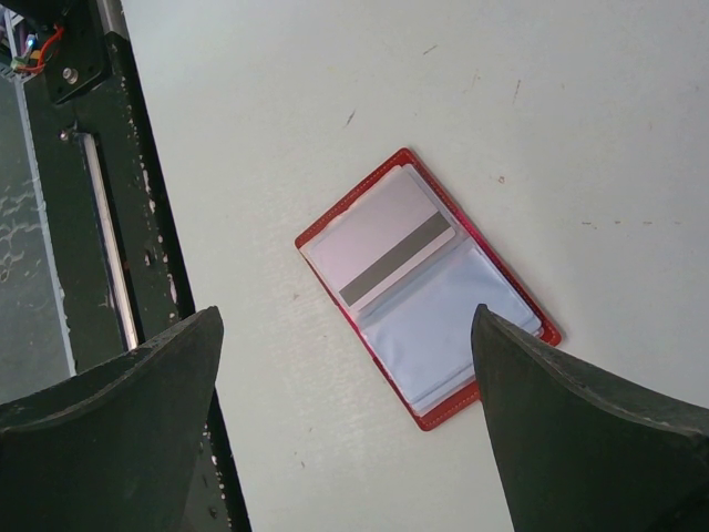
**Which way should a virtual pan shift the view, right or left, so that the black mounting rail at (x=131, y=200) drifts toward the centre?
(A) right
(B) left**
B

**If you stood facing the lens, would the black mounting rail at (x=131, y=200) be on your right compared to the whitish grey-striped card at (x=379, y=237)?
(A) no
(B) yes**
B

